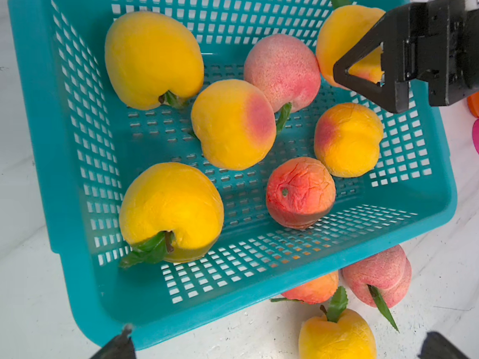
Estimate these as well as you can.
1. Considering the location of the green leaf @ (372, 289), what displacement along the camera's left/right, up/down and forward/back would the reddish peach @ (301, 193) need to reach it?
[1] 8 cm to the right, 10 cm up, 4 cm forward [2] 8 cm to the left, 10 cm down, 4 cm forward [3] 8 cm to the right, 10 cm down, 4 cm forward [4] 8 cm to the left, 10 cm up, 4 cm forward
3
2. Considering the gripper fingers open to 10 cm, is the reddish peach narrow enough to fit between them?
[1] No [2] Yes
2
